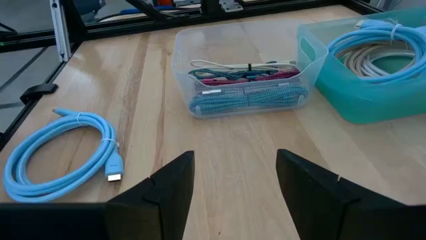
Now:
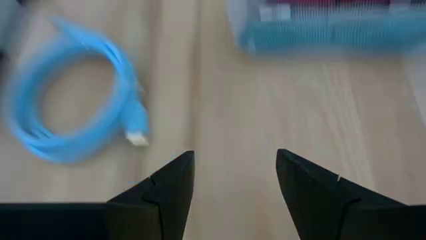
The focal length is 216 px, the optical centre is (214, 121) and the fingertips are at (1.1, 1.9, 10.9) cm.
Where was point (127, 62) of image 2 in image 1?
[111, 128]
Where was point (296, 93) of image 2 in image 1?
[231, 136]
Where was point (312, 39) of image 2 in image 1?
[237, 104]
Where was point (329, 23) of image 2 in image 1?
[245, 92]
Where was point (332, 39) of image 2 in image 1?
[249, 101]
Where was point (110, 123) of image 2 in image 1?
[94, 168]
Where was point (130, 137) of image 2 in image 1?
[108, 176]
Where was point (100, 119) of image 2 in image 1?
[85, 163]
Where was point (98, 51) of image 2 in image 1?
[88, 123]
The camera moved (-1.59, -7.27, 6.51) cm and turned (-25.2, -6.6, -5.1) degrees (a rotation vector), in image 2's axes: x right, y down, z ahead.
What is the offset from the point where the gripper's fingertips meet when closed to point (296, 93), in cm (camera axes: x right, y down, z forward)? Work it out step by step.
Match in image 1: (231, 136)
Lens distortion: small
Without the rotation = (231, 136) rotated by (25.2, 6.6, 5.1) degrees = (262, 39)
Shift in y = 39 - 93 = -54 px
Pixels from centre = 39 - 121 = -82 px
Depth = (focal length * move down - pixels from centre * move ahead) / shift = (216 * (-7.27) - (-82) * 6.51) / (-54) = (-1570.32 - (-533.82)) / (-54) = -1036.5 / (-54) = 19.2 cm
Right of the camera = (x - centre x) * depth / focal length = (296 - 214) * 19.2 / 216 = 7.3 cm
Down from the camera = (y - centre y) * depth / focal length = (93 - 121) * 19.2 / 216 = -2.5 cm
Offset = (right, down, depth) - fingertips = (7.3, -2.5, 19.2) - (1.1, 1.9, 10.9) = (6.2, -4.4, 8.3) cm
Would the fingertips close on that exact spot? no
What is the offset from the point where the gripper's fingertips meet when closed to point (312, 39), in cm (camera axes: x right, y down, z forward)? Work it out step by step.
Match in image 1: (237, 104)
Lens distortion: small
Without the rotation = (237, 104) rotated by (25.2, 6.6, 5.1) degrees = (275, 0)
Shift in y = 0 - 39 = -39 px
Pixels from centre = 0 - 121 = -121 px
Depth = (focal length * move down - pixels from centre * move ahead) / shift = (216 * (-7.27) - (-121) * 6.51) / (-39) = (-1570.32 - (-787.71)) / (-39) = -782.61 / (-39) = 20.1 cm
Right of the camera = (x - centre x) * depth / focal length = (312 - 214) * 20.1 / 216 = 9.1 cm
Down from the camera = (y - centre y) * depth / focal length = (39 - 121) * 20.1 / 216 = -7.6 cm
Offset = (right, down, depth) - fingertips = (9.1, -7.6, 20.1) - (1.1, 1.9, 10.9) = (8.0, -9.5, 9.2) cm
Would the fingertips close on that exact spot? no
